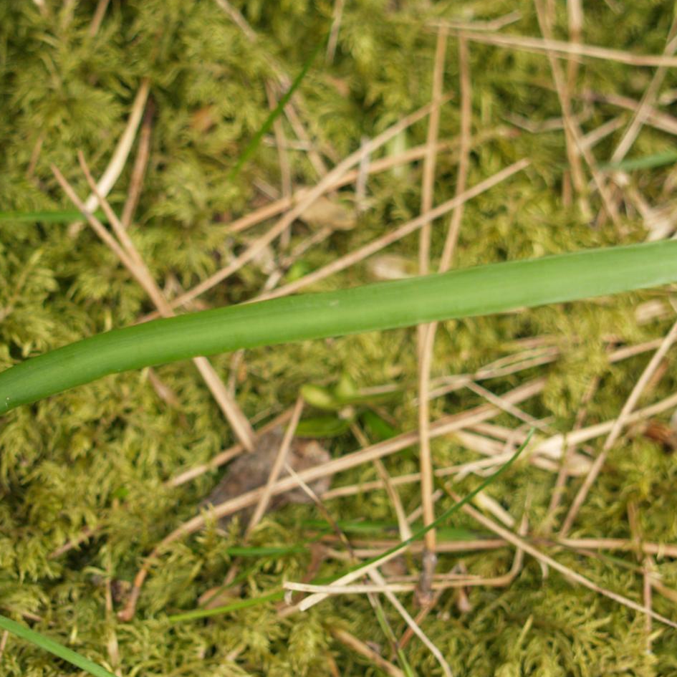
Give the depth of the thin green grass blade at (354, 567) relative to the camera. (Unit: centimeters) 13 cm
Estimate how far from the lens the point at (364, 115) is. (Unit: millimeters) 169 mm
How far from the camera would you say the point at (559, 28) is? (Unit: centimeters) 17 cm
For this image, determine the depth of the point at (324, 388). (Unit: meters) 0.15 m
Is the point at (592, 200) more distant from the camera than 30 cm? nope
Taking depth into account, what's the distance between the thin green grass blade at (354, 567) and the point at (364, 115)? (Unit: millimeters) 86 mm
